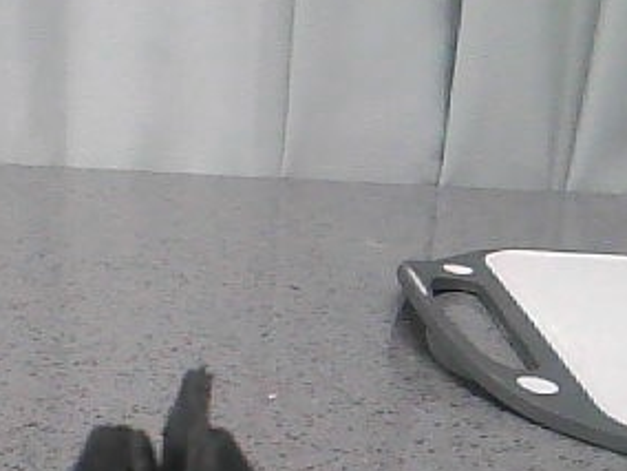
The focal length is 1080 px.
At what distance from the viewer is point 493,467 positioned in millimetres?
384

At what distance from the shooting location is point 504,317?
1.721 feet

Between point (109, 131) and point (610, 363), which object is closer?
point (610, 363)

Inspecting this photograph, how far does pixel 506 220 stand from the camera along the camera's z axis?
0.734m

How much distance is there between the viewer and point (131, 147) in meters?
0.787

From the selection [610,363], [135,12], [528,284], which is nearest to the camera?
[610,363]

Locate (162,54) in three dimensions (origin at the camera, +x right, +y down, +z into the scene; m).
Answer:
(-0.108, -0.129, 0.768)

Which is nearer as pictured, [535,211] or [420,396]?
[420,396]

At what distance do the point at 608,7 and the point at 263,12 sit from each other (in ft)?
0.785

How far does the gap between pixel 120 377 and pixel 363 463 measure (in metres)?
0.108

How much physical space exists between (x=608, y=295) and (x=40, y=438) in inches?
12.60

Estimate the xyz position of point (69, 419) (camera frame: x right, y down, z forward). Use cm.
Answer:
(-8.8, 6.7, 38.6)

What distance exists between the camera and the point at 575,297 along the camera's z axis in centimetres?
56.5

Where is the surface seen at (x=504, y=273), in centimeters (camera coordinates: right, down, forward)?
(10.1, 2.0, 59.9)

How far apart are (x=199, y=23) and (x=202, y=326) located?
0.335 m

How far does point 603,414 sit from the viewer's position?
42.4cm

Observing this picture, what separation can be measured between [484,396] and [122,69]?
0.426m

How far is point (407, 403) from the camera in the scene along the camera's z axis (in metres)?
0.431

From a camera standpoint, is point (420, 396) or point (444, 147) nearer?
point (420, 396)

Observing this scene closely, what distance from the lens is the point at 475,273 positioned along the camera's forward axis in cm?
59.1

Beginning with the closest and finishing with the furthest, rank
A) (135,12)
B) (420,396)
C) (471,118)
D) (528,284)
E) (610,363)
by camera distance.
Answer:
(420,396), (610,363), (528,284), (135,12), (471,118)

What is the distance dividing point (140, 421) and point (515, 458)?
13.4 cm

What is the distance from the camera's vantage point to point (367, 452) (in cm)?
38.6
